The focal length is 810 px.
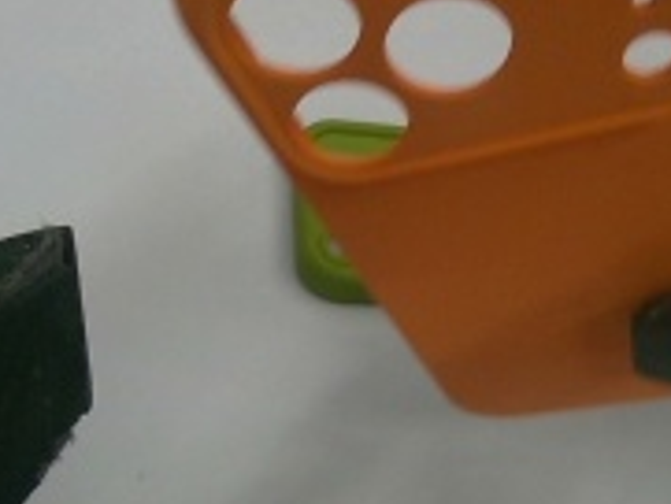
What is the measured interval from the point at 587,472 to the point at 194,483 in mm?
116

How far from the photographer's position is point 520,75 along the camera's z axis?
0.11 metres

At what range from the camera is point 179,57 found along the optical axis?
1.066 feet

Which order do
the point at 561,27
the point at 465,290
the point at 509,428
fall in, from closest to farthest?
the point at 561,27 < the point at 465,290 < the point at 509,428

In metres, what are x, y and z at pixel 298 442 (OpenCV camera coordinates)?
(-0.010, 0.054, 0.234)

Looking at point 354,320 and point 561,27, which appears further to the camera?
point 354,320

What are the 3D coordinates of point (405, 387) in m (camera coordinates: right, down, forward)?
(0.022, 0.041, 0.251)

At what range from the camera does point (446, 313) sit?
15.6 cm

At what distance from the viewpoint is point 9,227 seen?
10.29 inches

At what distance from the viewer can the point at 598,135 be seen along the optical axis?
117 millimetres

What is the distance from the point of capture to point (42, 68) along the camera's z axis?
12.09 inches

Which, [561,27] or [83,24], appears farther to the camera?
[83,24]

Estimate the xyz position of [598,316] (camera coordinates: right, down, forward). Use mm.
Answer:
(52, 13, 156)

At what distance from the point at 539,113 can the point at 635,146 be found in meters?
0.02

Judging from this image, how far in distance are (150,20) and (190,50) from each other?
2.4 cm

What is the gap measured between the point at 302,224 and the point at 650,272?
0.468 ft

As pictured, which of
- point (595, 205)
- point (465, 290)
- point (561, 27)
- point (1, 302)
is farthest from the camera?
point (465, 290)

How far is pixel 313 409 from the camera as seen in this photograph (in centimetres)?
24.1

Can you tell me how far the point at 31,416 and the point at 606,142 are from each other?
8.6cm

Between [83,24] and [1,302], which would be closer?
[1,302]

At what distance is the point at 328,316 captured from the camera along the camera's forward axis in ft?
0.86

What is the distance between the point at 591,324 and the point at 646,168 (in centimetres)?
4.5

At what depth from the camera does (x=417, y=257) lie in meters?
0.14
